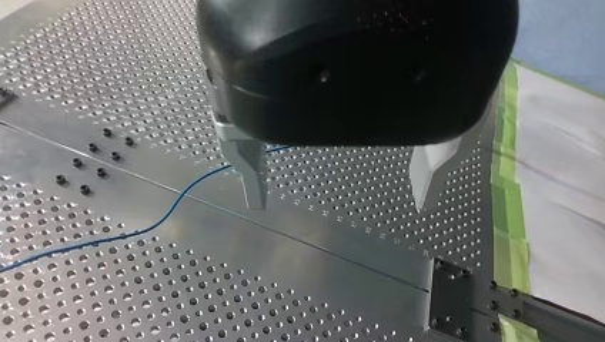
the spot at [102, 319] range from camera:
41.1 cm
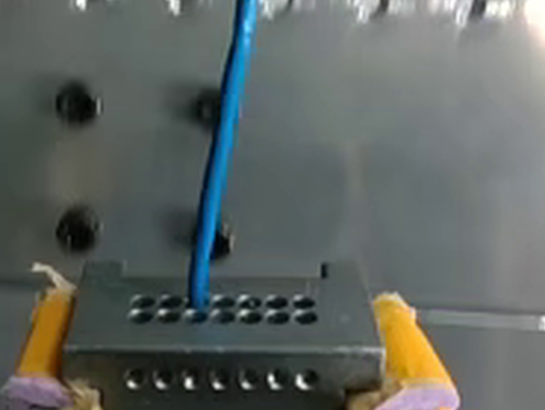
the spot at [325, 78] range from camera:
19.2 cm
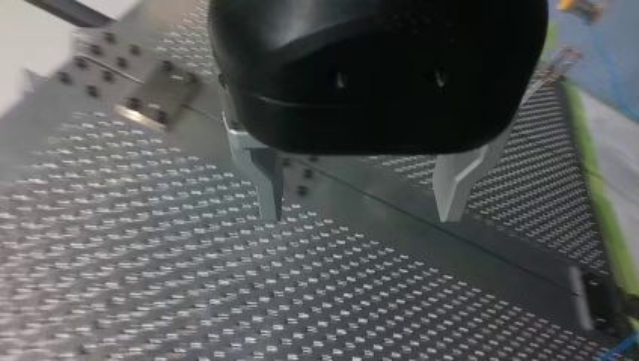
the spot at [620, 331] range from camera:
61.3 cm
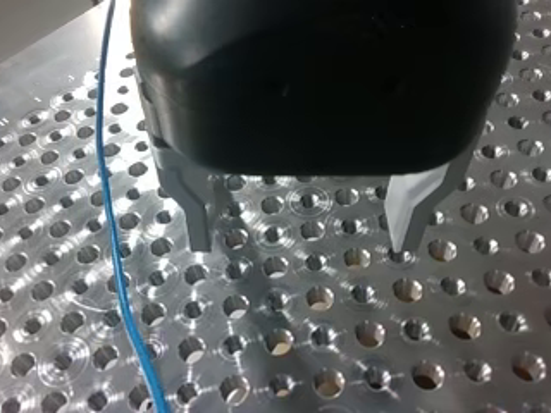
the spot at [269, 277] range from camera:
18.0 cm
